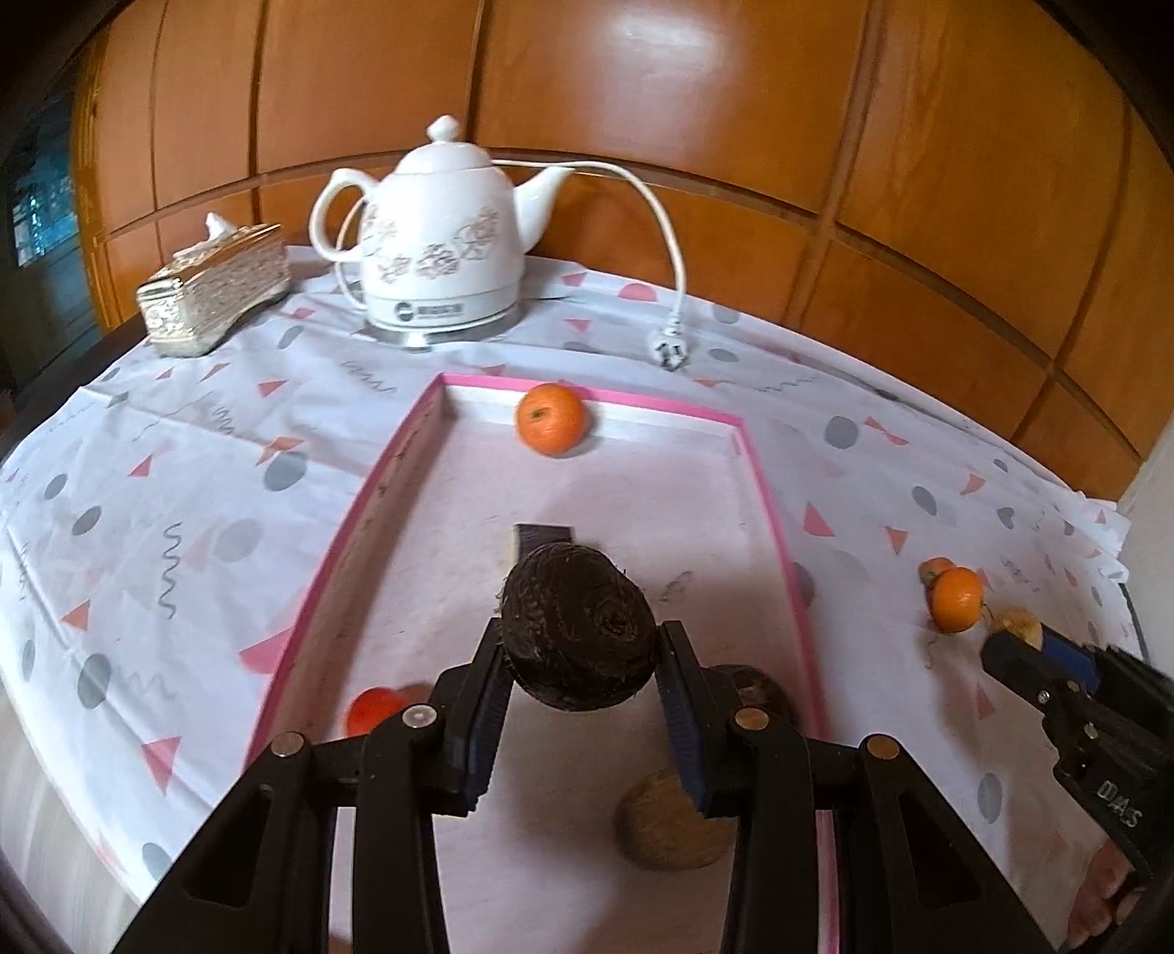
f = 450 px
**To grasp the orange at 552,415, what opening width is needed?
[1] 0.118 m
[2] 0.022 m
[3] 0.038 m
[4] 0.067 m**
3

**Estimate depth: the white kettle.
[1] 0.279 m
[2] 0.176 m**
1

